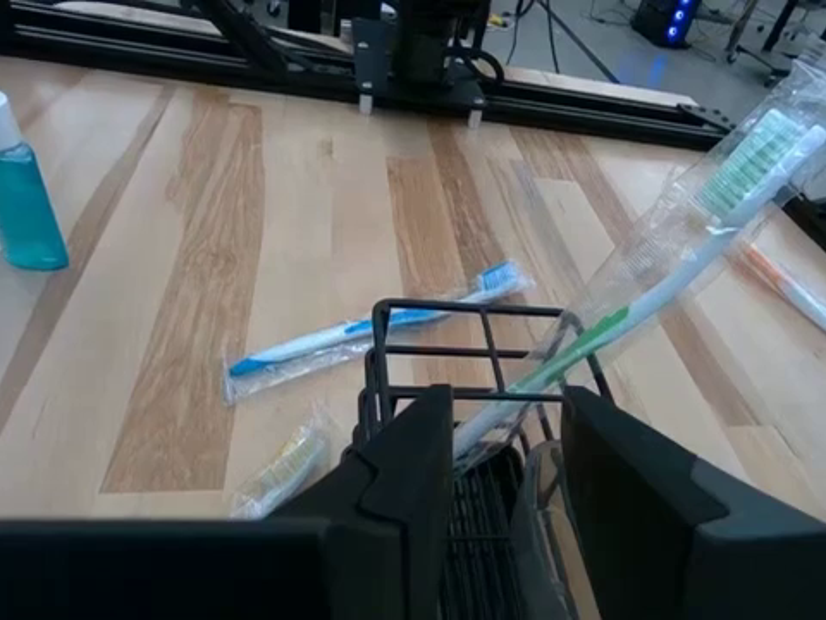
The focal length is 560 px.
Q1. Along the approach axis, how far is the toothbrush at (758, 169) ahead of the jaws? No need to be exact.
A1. approx. 2 inches

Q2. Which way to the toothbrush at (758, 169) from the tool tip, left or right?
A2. right

